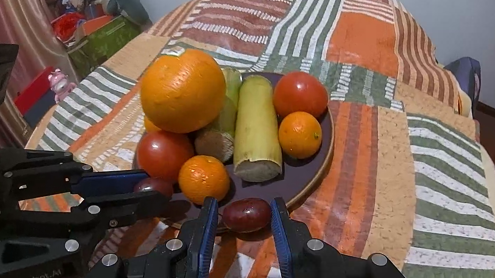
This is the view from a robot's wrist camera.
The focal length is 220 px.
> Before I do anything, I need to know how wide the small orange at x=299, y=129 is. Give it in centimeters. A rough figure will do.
3 cm
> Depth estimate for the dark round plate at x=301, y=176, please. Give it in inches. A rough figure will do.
6 in
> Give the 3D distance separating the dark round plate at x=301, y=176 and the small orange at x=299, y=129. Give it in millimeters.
33 mm
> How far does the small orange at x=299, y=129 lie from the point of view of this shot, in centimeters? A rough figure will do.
15 cm
